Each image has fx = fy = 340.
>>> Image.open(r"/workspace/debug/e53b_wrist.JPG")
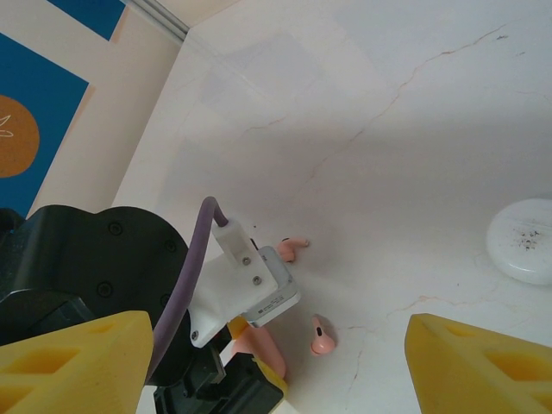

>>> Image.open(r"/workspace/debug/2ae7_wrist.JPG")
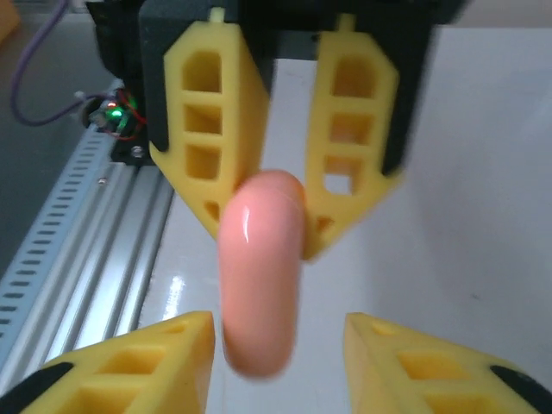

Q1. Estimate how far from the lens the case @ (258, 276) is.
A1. 8.0 cm

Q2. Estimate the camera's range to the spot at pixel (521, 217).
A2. 33.3 cm

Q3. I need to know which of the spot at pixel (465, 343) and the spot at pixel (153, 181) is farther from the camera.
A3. the spot at pixel (153, 181)

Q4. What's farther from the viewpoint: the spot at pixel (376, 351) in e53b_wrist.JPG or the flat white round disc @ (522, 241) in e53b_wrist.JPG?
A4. the spot at pixel (376, 351) in e53b_wrist.JPG

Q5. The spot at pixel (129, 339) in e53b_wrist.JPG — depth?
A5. 8.1 cm

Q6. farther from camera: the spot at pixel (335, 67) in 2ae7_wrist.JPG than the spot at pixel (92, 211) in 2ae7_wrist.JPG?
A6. no

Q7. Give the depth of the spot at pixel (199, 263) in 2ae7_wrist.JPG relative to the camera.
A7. 30.9 cm

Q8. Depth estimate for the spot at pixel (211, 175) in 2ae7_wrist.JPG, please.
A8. 10.0 cm

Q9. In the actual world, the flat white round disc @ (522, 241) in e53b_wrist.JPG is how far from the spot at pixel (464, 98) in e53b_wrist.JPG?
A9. 13.1 cm

